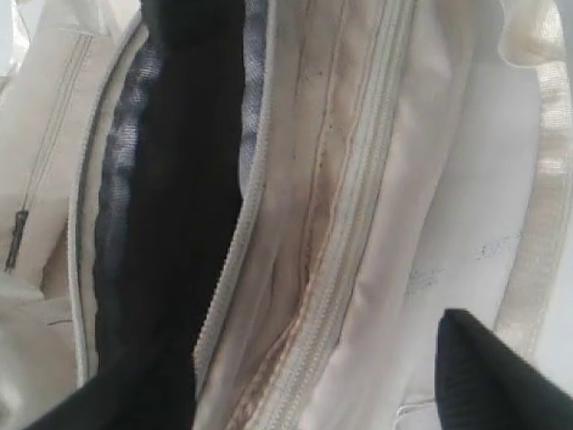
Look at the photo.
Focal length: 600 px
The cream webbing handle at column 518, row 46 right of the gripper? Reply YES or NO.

YES

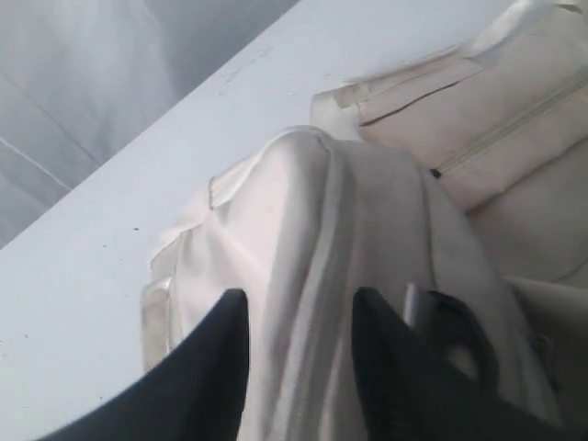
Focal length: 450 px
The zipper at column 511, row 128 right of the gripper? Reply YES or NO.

YES

